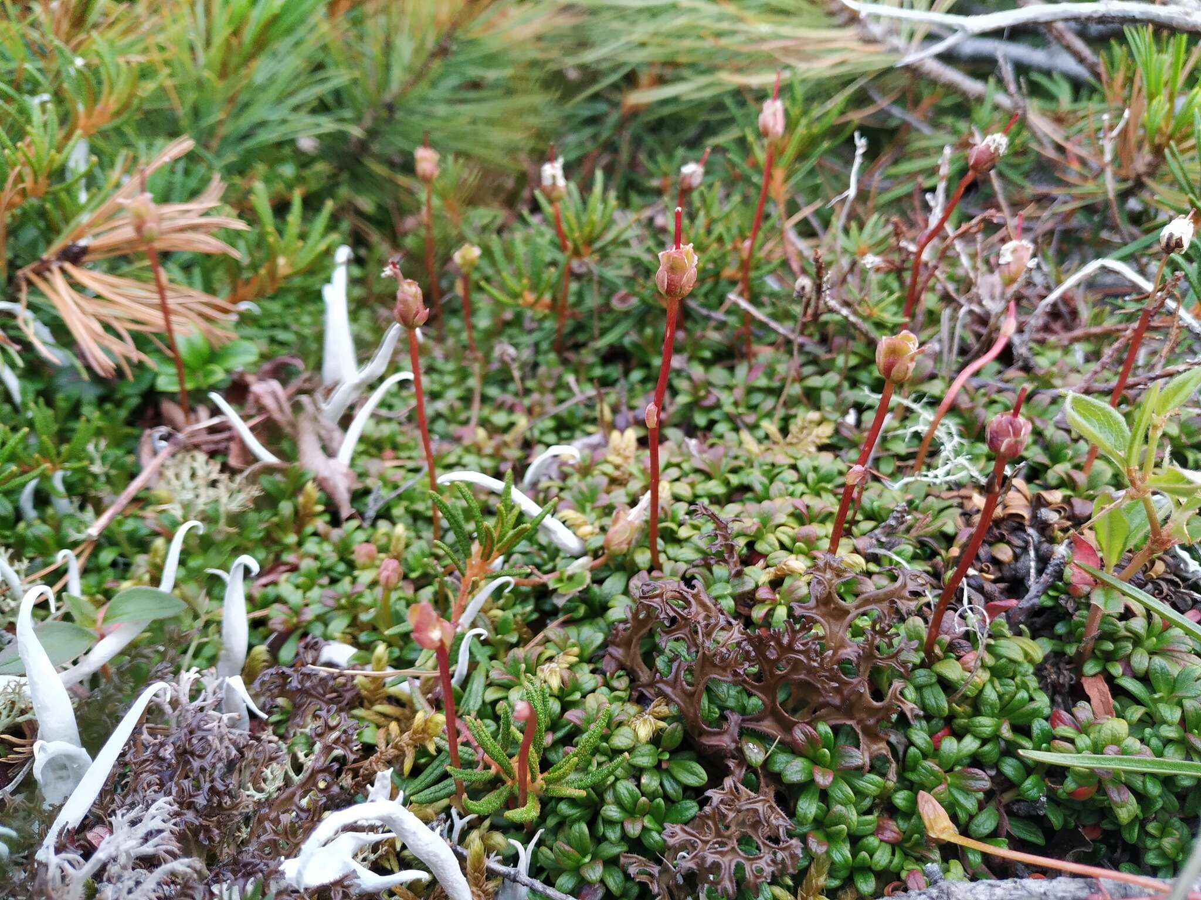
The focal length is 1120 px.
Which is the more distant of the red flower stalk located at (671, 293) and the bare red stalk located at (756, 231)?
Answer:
the bare red stalk
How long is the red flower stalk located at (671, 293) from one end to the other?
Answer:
44 millimetres
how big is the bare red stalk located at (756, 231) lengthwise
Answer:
44 millimetres
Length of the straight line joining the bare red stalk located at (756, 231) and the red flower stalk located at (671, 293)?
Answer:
50 millimetres
